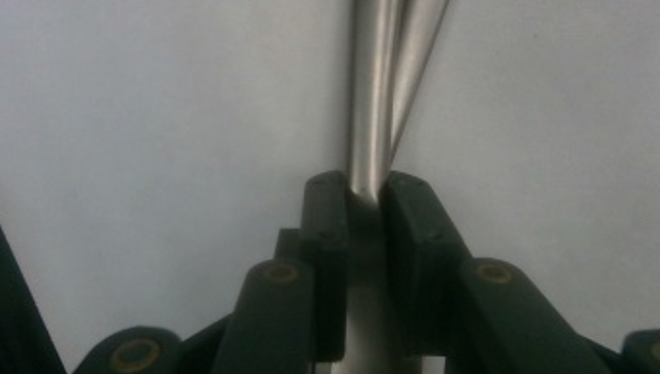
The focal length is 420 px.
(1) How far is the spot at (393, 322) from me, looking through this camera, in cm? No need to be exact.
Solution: 9cm
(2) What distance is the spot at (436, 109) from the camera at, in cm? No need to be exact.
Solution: 11cm
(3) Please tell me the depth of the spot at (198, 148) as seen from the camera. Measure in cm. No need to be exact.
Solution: 12cm
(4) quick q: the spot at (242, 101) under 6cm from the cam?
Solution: Nope
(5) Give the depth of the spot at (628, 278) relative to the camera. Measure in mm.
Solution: 115mm
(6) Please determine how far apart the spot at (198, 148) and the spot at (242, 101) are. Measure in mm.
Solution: 18mm
